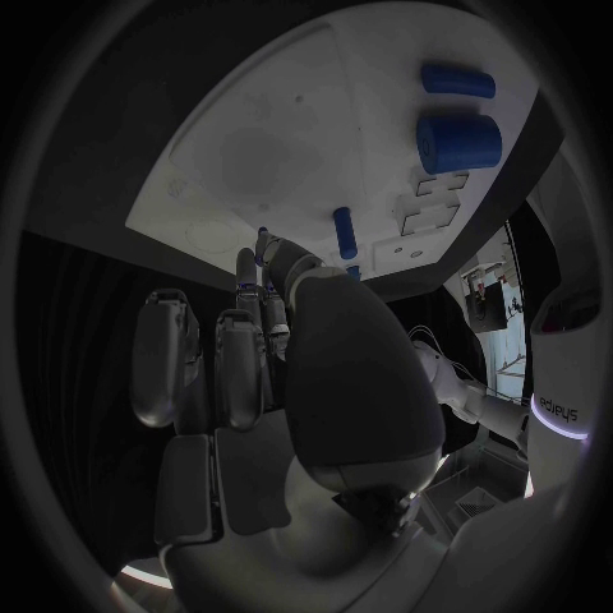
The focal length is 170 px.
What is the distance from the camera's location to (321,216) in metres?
0.163

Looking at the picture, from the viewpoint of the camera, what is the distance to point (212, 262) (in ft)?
0.792

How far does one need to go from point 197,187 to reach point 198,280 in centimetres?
22.4

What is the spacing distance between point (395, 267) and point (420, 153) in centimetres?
29.2

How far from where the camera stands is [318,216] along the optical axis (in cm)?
16.2

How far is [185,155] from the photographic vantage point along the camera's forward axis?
78 millimetres

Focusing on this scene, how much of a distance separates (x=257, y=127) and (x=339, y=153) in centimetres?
5.8

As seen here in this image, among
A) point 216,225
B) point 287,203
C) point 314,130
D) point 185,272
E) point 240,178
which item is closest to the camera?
point 314,130

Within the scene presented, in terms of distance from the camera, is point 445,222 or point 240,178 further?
point 445,222

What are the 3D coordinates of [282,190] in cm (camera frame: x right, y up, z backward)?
(-1.5, 7.5, -12.7)

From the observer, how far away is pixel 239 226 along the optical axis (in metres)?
0.179

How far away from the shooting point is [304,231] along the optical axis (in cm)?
18.3

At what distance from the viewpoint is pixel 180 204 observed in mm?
129

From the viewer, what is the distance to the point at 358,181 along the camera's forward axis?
127 millimetres

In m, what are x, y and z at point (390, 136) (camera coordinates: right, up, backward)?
(0.068, 0.106, -0.097)

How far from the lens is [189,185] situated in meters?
0.114

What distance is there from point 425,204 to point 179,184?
24.0cm

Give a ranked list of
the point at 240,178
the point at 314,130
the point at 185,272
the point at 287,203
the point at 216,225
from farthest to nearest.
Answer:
the point at 185,272 → the point at 216,225 → the point at 287,203 → the point at 240,178 → the point at 314,130

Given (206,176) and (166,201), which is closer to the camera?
(206,176)

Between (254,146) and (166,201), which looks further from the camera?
(166,201)

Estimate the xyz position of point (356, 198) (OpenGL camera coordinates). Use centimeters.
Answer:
(5.2, 8.1, -14.5)

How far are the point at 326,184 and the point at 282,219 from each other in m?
0.051

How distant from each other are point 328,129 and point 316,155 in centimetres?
1.8
